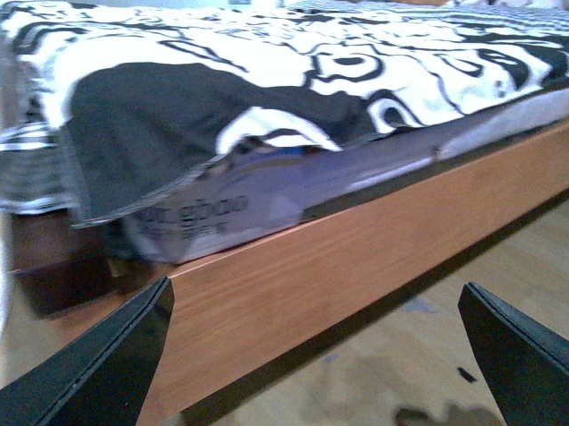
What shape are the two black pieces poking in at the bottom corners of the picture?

They are wedge-shaped, each narrowing toward a blunt tip.

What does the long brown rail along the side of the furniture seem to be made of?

Wood, or something wood-like

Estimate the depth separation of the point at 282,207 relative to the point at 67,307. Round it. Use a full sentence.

The depth of the point at 282,207 exceeds that of the point at 67,307 by 6 centimeters.

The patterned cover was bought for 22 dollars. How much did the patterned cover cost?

22 dollars

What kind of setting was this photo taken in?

Indoors, beside what looks like a bed

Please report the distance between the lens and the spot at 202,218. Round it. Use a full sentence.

From the lens, the spot at 202,218 is about 26 centimeters away.

